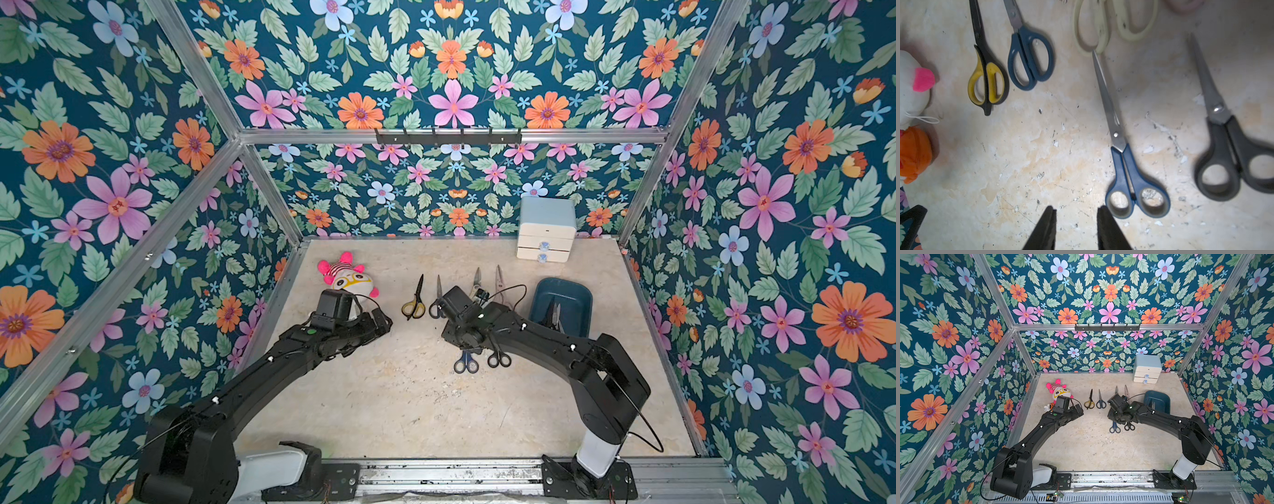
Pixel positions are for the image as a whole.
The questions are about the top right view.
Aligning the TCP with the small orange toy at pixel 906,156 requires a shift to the left.
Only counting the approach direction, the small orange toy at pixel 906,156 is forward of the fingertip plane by 16cm.
